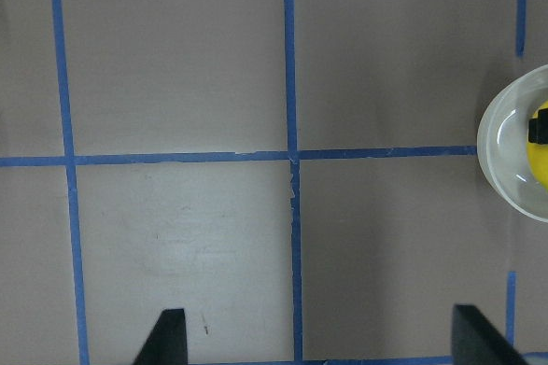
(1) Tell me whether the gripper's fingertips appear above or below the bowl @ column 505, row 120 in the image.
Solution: Below.
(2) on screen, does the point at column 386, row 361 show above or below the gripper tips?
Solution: Below.
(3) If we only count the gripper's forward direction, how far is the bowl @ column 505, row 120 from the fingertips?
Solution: 31.5 centimeters.
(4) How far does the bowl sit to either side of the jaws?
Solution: Right: 22.4 centimeters.
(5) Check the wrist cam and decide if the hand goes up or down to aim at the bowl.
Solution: Up.
